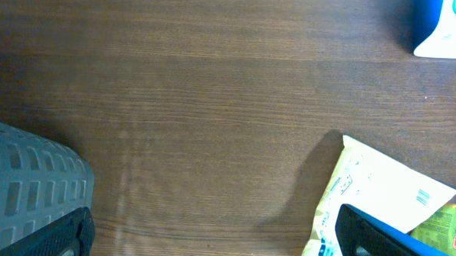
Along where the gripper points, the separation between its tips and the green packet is 13.6 cm.
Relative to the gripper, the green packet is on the right.
